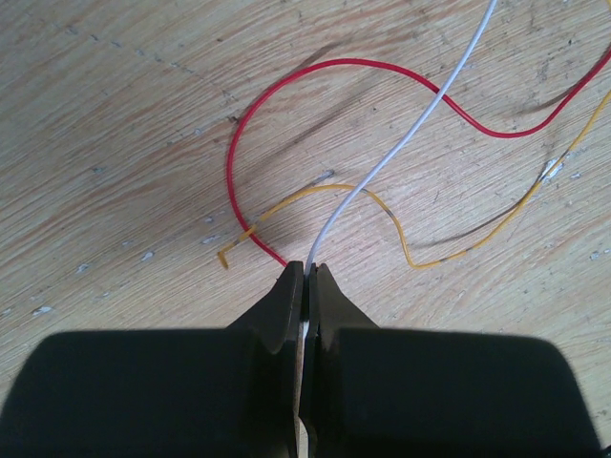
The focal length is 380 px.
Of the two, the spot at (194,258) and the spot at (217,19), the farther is the spot at (194,258).
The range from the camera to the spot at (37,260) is 6 inches.
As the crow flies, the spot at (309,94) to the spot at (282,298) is 3 inches.
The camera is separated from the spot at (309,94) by 5 inches.
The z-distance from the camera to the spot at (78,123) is 5 inches.
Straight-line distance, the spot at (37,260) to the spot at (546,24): 9 inches.
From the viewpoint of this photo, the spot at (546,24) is 6 inches away.
